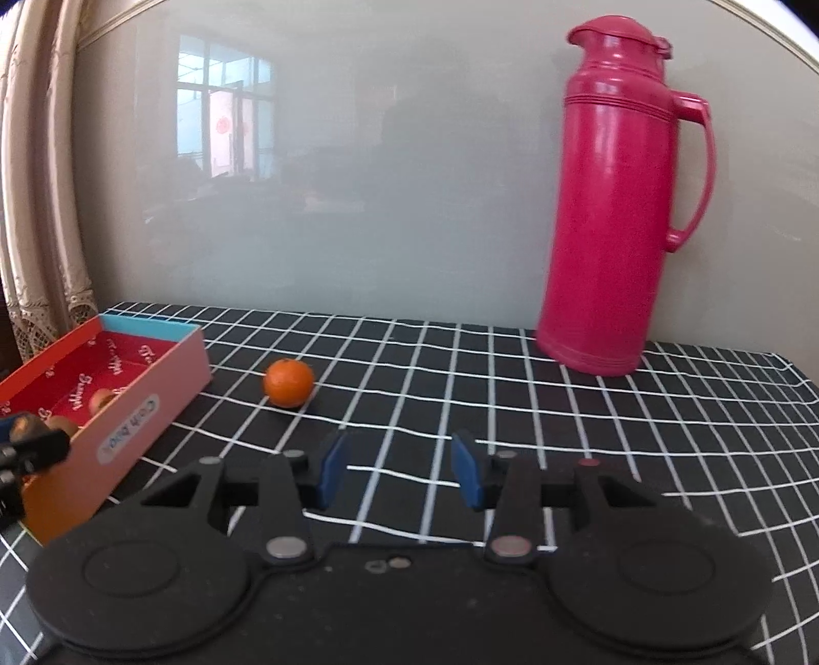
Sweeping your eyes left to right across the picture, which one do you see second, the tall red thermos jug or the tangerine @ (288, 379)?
the tall red thermos jug
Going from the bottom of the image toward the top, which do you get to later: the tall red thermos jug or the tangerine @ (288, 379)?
the tall red thermos jug
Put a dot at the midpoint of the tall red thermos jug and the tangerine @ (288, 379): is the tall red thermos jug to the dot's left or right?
right
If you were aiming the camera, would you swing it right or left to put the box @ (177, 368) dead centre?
left
